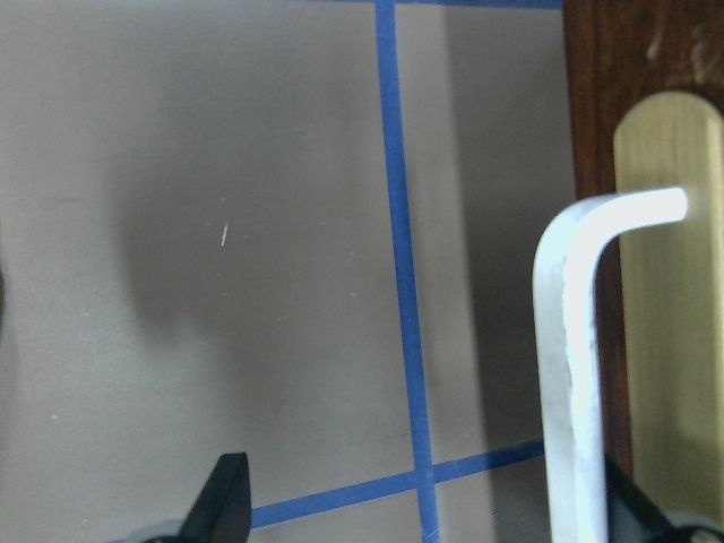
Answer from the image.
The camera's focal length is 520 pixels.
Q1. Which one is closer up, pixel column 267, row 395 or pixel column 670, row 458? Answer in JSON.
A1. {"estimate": "pixel column 670, row 458"}

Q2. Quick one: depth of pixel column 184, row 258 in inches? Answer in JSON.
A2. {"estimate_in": 9.0}

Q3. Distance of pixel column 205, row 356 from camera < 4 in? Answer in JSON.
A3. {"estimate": false}

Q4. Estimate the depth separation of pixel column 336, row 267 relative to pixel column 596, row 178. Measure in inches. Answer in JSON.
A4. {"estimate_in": 3.8}

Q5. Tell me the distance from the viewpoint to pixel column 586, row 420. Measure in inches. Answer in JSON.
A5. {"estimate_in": 4.8}

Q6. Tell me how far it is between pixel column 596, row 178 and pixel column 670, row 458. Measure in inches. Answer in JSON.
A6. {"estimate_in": 3.1}

